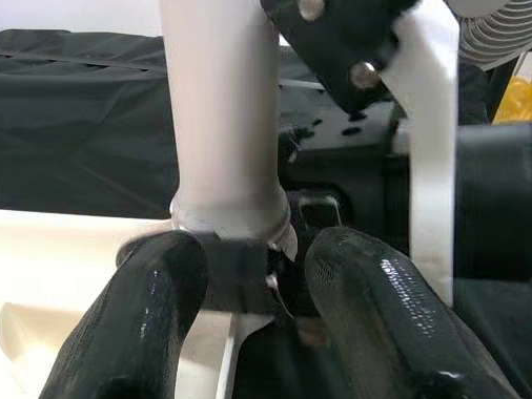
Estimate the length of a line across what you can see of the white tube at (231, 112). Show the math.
Real size: about 3.3 cm
Endpoints: (173, 116), (276, 110)
Size in pixels = sqrt((276 - 173)^2 + (116 - 110)^2) = 103 px
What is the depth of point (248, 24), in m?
0.12
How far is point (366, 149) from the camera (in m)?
0.12
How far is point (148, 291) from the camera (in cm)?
7.0
